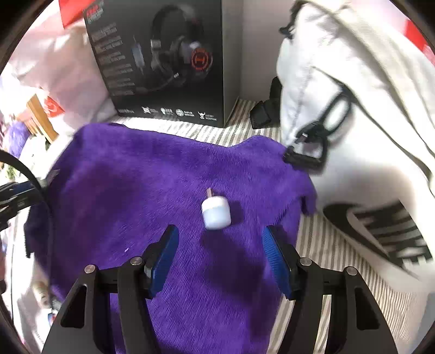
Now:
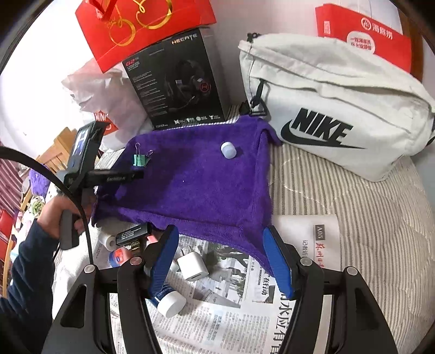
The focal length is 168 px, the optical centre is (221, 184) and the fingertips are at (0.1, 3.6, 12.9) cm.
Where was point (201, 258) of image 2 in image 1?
out of view
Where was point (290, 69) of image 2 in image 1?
[404, 99]
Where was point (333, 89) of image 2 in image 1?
out of view
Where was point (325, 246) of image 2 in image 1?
out of view
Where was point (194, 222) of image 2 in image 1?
out of view
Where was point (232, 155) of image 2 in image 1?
[220, 224]
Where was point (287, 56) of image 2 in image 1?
[405, 70]
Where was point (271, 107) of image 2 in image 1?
[337, 158]
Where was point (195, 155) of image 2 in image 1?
[155, 195]
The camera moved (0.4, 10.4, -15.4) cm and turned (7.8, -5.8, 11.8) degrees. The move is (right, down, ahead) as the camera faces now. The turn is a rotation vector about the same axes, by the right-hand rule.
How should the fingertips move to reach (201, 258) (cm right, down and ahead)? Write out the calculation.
Same point in image 1: out of view, so can't triangulate
Estimated depth: about 18.9 cm
Right of the camera: about -2.4 cm
Down from the camera: about 9.0 cm
Offset = (right, down, depth) - fingertips = (-2.4, 9.0, 18.9) - (0.1, 3.6, 12.9) = (-2.5, 5.4, 6.0) cm
Between the fingers? no
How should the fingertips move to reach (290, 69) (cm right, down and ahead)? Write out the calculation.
Same point in image 1: (404, 99)
Lens distortion: too large to triangulate
Estimated depth: about 19.5 cm
Right of the camera: about 10.6 cm
Down from the camera: about -17.7 cm
Offset = (right, down, depth) - fingertips = (10.6, -17.7, 19.5) - (0.1, 3.6, 12.9) = (10.5, -21.3, 6.6) cm
Between the fingers? no
